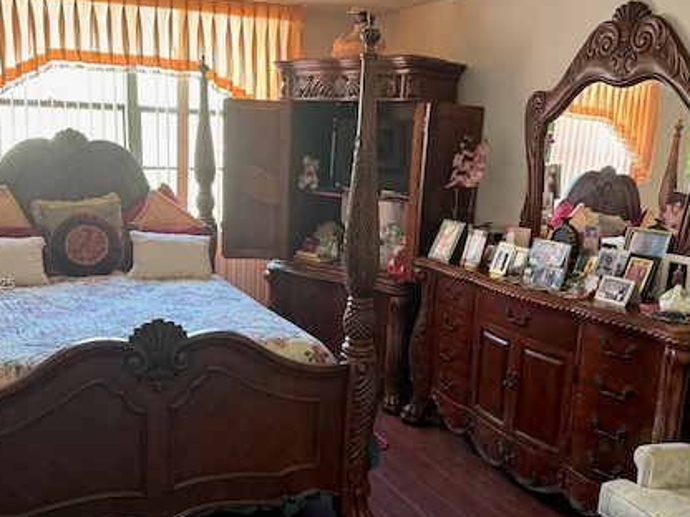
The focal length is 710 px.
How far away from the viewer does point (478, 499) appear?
10.4 ft

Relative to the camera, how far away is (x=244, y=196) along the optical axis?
460 cm

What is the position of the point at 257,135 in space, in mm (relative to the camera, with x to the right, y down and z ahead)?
(-551, -777, 4497)

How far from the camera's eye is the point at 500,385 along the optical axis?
3.38 m

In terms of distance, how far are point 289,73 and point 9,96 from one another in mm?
1723

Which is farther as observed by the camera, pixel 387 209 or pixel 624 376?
pixel 387 209

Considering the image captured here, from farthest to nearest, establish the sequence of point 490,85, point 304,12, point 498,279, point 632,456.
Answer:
point 304,12
point 490,85
point 498,279
point 632,456

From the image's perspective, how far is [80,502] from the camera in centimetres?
237

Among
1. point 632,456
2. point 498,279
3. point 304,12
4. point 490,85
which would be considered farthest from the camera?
point 304,12

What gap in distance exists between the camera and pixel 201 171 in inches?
177

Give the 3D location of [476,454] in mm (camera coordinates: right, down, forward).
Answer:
(681, 1016, 3638)

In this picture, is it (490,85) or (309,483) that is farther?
(490,85)

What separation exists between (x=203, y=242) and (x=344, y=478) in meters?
1.82

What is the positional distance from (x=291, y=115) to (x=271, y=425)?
236cm

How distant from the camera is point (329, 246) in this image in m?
4.62

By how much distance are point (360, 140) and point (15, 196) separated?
2454 millimetres

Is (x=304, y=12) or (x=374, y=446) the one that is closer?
(x=374, y=446)

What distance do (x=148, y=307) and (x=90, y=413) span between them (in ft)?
3.15

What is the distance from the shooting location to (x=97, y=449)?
2375 millimetres

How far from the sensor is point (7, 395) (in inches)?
87.2

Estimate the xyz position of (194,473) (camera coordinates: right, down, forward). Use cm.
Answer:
(-55, 78, 255)

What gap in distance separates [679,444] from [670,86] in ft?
4.86

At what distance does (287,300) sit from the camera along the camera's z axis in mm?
4686
